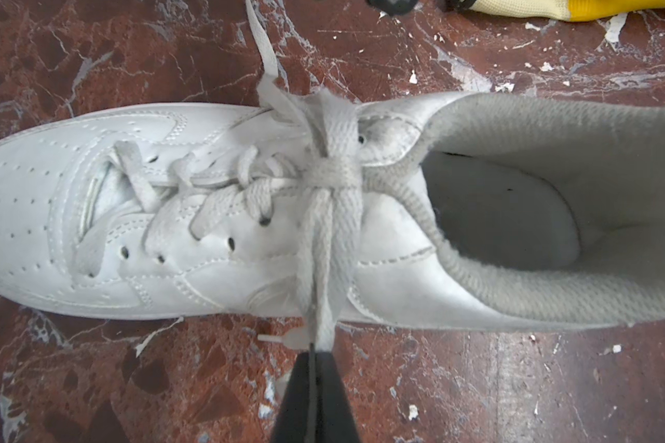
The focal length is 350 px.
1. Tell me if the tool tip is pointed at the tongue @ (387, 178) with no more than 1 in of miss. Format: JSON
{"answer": false}
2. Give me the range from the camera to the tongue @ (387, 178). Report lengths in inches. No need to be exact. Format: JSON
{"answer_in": 3}
